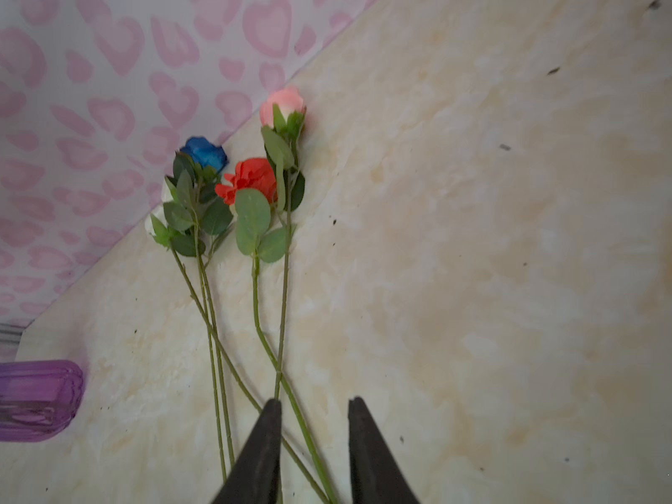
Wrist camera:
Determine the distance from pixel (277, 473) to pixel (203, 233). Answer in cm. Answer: 36.1
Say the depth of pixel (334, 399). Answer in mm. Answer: 231
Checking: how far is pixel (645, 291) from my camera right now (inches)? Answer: 6.9
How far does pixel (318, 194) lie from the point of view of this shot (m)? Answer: 0.317
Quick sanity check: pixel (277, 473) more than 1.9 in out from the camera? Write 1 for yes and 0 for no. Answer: 1
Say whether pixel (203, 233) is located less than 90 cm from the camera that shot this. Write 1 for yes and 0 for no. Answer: 1
